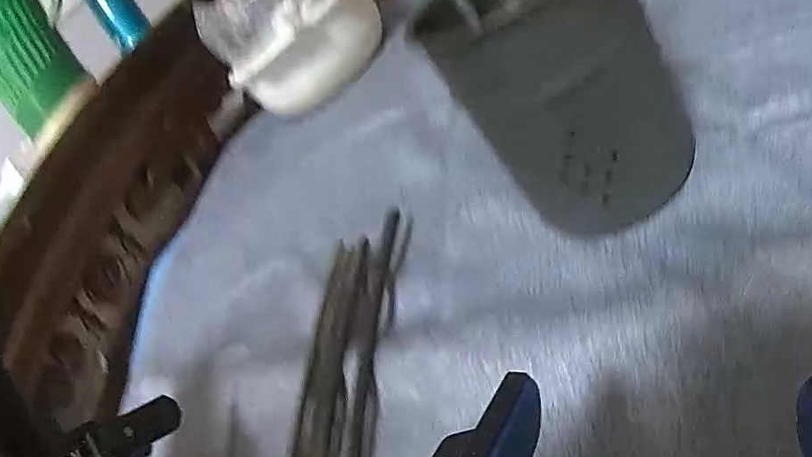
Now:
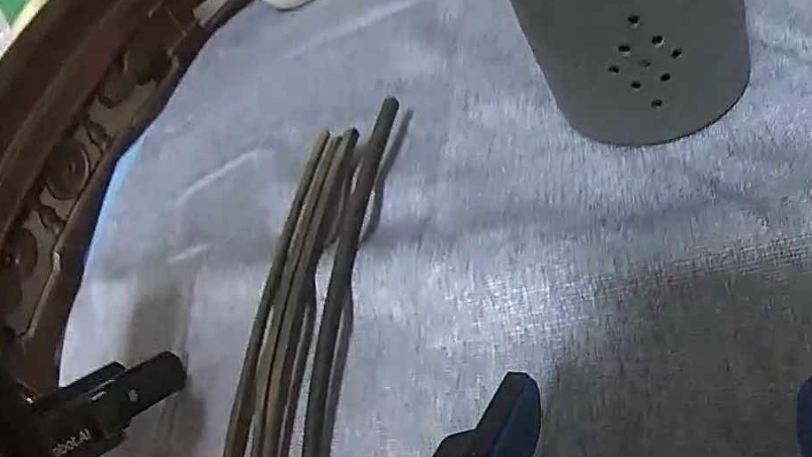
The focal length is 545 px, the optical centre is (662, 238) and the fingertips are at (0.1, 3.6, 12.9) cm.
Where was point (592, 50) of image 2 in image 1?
[544, 163]
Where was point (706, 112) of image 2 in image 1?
[655, 198]
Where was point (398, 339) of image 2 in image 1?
[416, 417]
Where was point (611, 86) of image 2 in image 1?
[565, 191]
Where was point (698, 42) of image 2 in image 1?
[631, 143]
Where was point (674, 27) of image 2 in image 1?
[608, 134]
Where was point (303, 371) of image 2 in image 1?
[340, 451]
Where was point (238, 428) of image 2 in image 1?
out of view
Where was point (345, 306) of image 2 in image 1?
[371, 394]
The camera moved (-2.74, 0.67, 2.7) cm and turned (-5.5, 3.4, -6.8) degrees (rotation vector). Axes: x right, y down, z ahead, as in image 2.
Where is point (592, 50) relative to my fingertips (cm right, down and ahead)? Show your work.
In image 1: (544, 163)
Lens distortion: small
Corrected for the turn = (544, 163) rotated by (5.5, -3.4, 6.8) degrees = (520, 91)
Disparity in x = 520 - 592 = -72 px
Pixels from centre = 520 - 662 = -142 px
Depth = (focal length * move right - pixels from centre * move ahead) / disparity = (545 * (-2.74) - (-142) * 2.7) / (-72) = (-1493.3 - (-383.4)) / (-72) = -1109.9 / (-72) = 15.4 cm
Right of the camera: about -2.1 cm
Down from the camera: about -5.6 cm
From the fingertips = (right, down, depth) - fingertips = (-2.1, -5.6, 15.4) - (0.1, 3.6, 12.9) = (-2.2, -9.2, 2.5) cm
If I closed now, would that point be between the fingertips? no
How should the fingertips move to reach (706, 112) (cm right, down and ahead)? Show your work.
In image 1: (655, 198)
Lens distortion: small
Corrected for the turn = (655, 198) rotated by (5.5, -3.4, 6.8) degrees = (630, 142)
Disparity in x = 630 - 706 = -76 px
Pixels from centre = 630 - 662 = -32 px
Depth = (focal length * move right - pixels from centre * move ahead) / disparity = (545 * (-2.74) - (-32) * 2.7) / (-76) = (-1493.3 - (-86.4)) / (-76) = -1406.9 / (-76) = 18.5 cm
Right of the camera = (x - centre x) * depth / focal length = (706 - 662) * 18.5 / 545 = 1.5 cm
Down from the camera = (y - centre y) * depth / focal length = (112 - 238) * 18.5 / 545 = -4.3 cm
From the fingertips = (right, down, depth) - fingertips = (1.5, -4.3, 18.5) - (0.1, 3.6, 12.9) = (1.4, -7.9, 5.6) cm
If I closed now, would that point be between the fingertips? no
